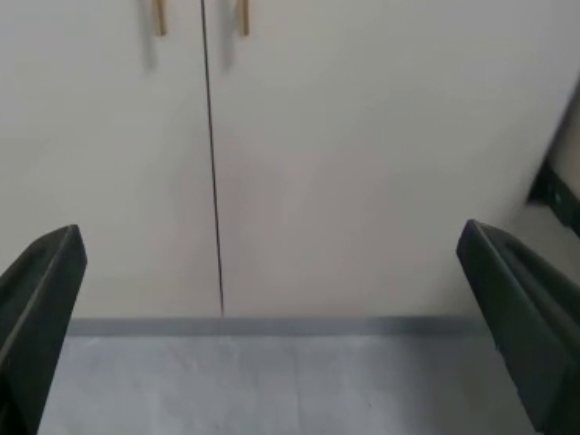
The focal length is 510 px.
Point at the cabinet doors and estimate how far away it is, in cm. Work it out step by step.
Position in the image: (365, 116)
Edge pixels: (215, 145), (548, 145)
Apparent size = 548 - 215 = 333 px
True size ≈ 40.8 cm
Distance from the camera = focal length * true size / apparent size = 510 * 40.8 / 333 = 62.5 cm
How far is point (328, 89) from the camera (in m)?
0.57
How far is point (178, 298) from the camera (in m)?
0.81
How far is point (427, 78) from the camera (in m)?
0.56
